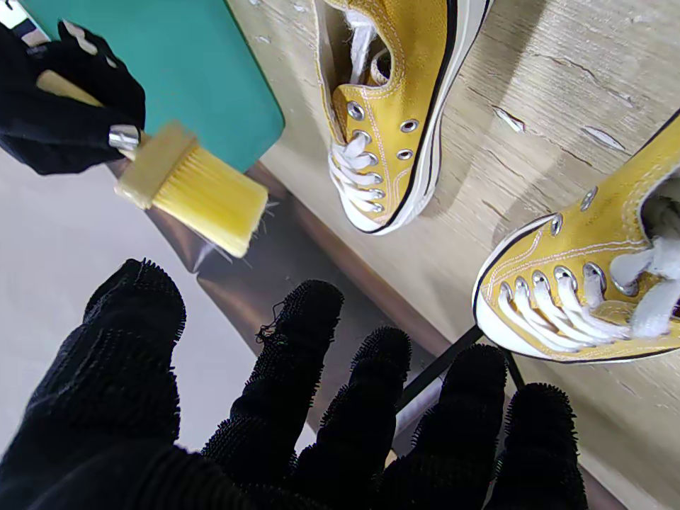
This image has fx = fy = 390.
Looking through the camera, the spot at pixel (197, 113) is about 381 millimetres away.
Of the two, the spot at pixel (524, 192) and the spot at pixel (639, 170), the one nearest the camera is the spot at pixel (639, 170).
The spot at pixel (108, 92) lies at roughly 223 millimetres from the camera.
As far as I can tell, the spot at pixel (657, 286) is 116 millimetres from the camera.
The spot at pixel (350, 165) sits 251 millimetres from the camera.
The spot at pixel (108, 92) and the spot at pixel (350, 165) sit about 153 millimetres from each other.
The camera sees the spot at pixel (180, 20) at a depth of 343 millimetres.
